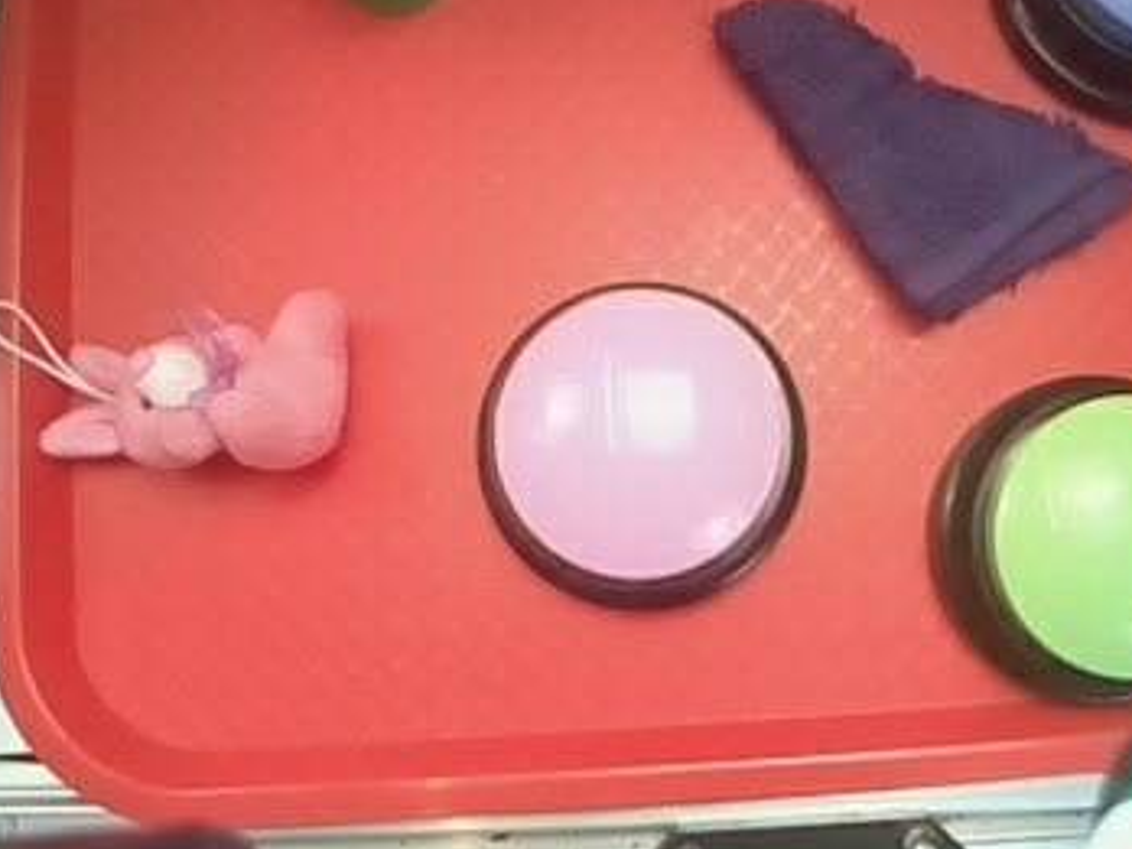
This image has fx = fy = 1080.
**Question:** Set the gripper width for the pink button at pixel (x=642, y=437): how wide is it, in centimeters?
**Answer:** 7.6 cm

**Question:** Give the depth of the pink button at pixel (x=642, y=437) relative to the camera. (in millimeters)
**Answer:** 261 mm

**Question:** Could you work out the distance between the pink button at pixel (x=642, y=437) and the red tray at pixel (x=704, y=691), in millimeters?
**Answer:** 70 mm

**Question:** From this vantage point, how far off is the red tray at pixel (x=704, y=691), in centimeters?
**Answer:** 28.3 cm

